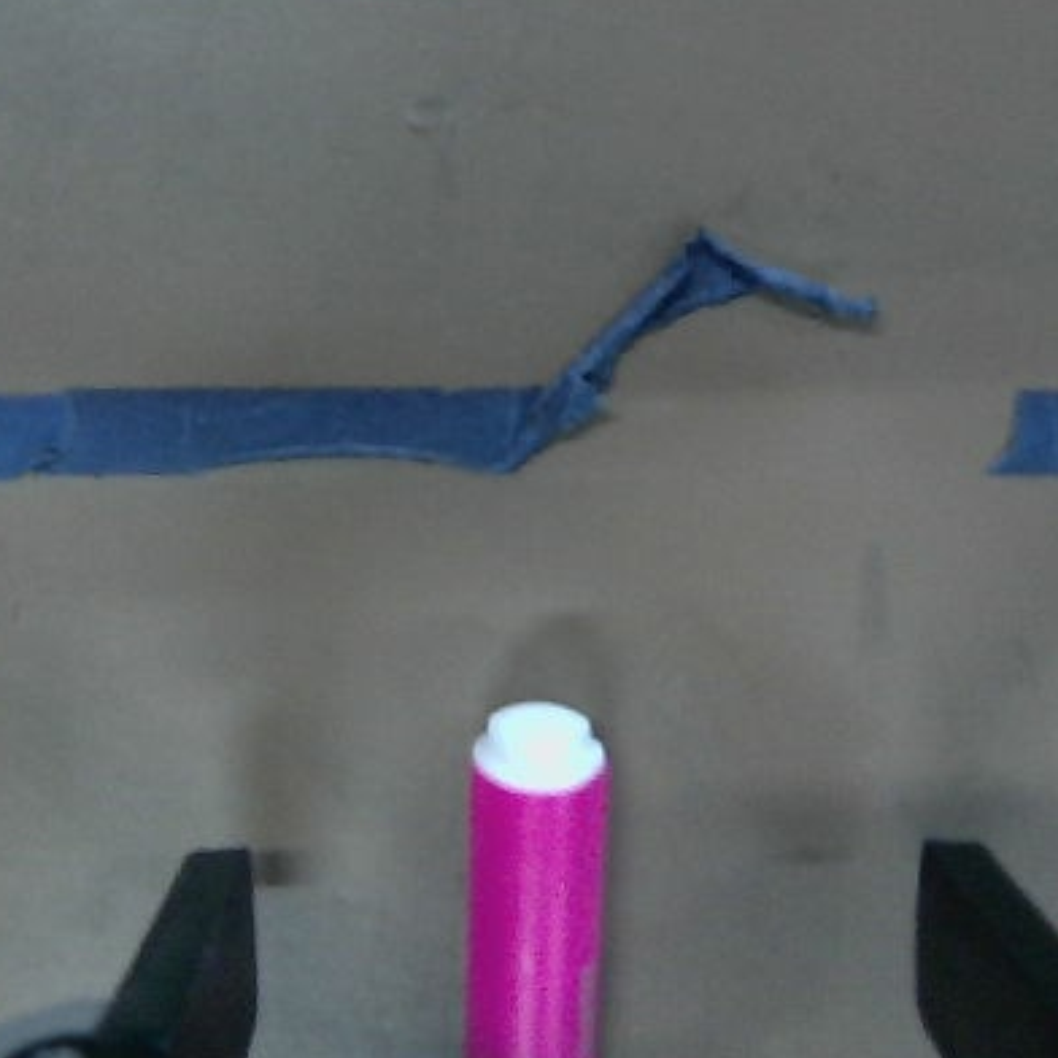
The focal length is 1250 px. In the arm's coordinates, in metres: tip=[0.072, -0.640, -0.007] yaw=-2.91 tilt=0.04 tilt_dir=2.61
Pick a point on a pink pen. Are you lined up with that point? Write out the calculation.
Pink pen: pixel (541, 770)
Where the gripper would land: (583, 900)
Gap right in the image ≈ -0.006 m
Gap up in the image ≈ 0.024 m
Image right, in the arm's axes = (cos(yaw), sin(yaw)) = (cos(-2.91), sin(-2.91)) = (-0.973, -0.230)
Image up, in the arm's axes = (-sin(yaw), cos(yaw)) = (0.230, -0.973)
Move = gap right × image right + gap up × image up = -0.006 × (-0.973, -0.230) + 0.024 × (0.230, -0.973) = (0.011, -0.022) m
Goal = tip + move = (0.072, -0.640) + (0.011, -0.022) = (0.083, -0.662) m
Distance to move = √(0.011² + (-0.022)²) = 0.025 m
Lined up (within 0.02 m)? 0.025 ≥ 0.02, so no
